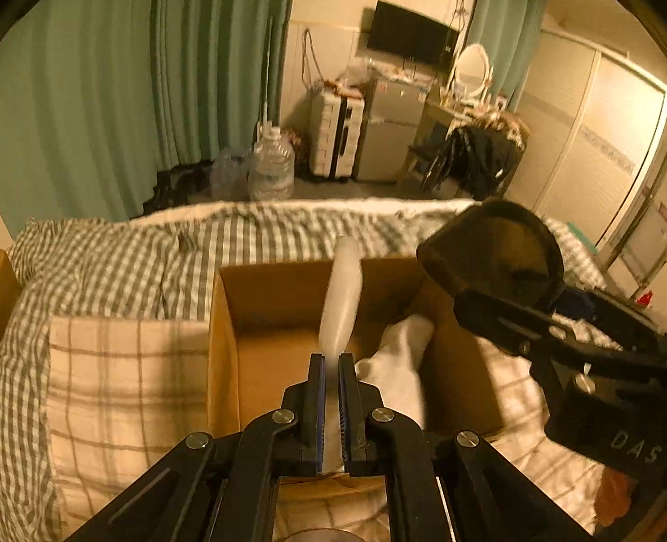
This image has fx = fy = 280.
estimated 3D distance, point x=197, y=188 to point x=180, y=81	795mm.
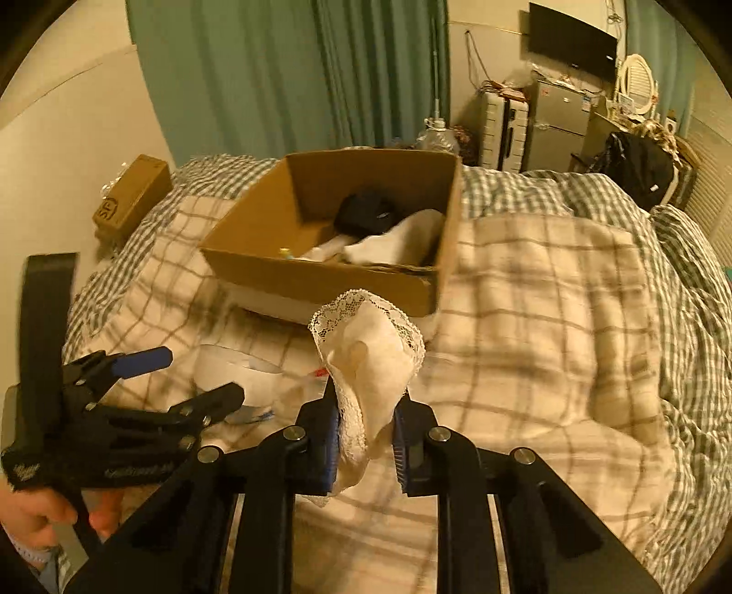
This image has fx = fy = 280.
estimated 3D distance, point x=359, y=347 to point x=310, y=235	300mm.
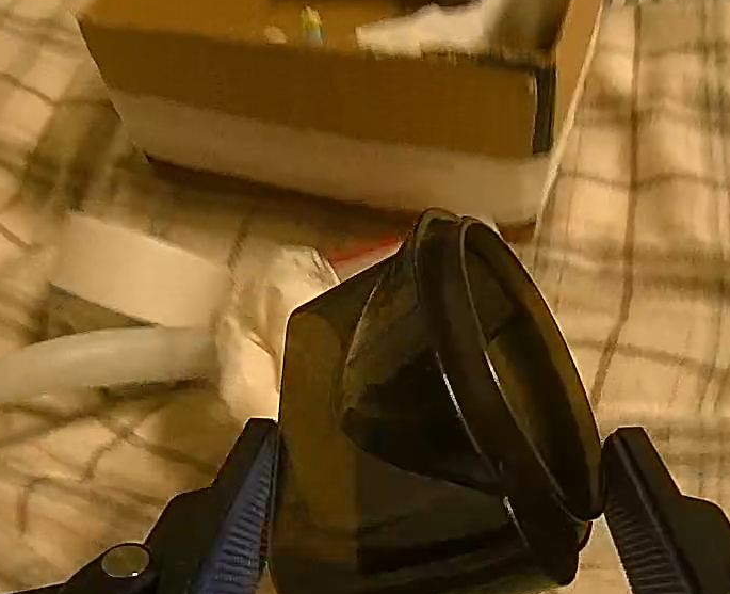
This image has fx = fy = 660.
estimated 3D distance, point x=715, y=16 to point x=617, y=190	138mm.
